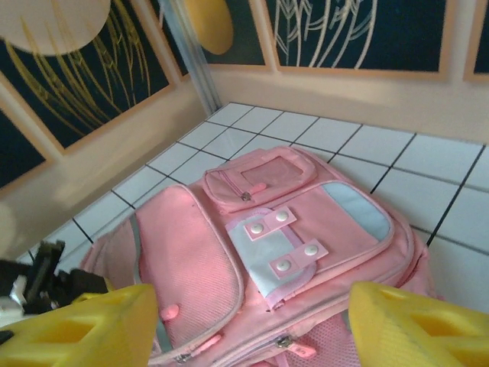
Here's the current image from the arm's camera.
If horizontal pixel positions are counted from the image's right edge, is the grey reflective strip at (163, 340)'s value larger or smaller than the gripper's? larger
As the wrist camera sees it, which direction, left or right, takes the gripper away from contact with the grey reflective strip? right
